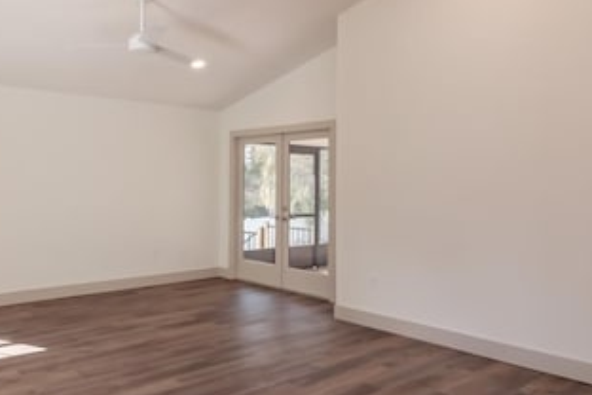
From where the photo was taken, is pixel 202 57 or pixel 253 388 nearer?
pixel 253 388

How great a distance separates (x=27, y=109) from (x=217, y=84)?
232 cm

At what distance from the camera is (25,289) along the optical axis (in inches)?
247

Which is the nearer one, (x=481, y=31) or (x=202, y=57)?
(x=481, y=31)

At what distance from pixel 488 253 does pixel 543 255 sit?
1.39ft

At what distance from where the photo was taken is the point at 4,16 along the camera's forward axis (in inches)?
176

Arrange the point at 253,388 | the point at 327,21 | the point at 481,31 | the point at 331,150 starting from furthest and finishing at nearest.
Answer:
1. the point at 331,150
2. the point at 327,21
3. the point at 481,31
4. the point at 253,388

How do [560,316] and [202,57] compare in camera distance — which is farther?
[202,57]

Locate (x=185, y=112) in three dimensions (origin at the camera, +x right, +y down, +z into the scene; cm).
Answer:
(-160, -122, 779)

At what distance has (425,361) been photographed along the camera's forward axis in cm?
466

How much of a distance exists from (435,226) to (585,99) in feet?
5.12

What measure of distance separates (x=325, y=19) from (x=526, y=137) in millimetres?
2381

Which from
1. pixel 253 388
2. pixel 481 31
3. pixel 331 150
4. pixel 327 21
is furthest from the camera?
pixel 331 150

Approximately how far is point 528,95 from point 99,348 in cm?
406

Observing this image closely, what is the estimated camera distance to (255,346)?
4921mm

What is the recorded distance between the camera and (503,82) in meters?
4.63

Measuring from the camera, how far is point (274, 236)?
24.9ft

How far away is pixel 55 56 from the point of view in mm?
5415

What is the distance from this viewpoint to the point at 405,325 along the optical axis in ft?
17.6

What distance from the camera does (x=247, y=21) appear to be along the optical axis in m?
5.36

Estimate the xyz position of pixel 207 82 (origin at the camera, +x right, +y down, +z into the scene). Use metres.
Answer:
(-1.13, -1.47, 6.91)

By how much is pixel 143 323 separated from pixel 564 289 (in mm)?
3734

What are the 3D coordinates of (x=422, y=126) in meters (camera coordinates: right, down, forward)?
(1.12, -0.66, 5.13)
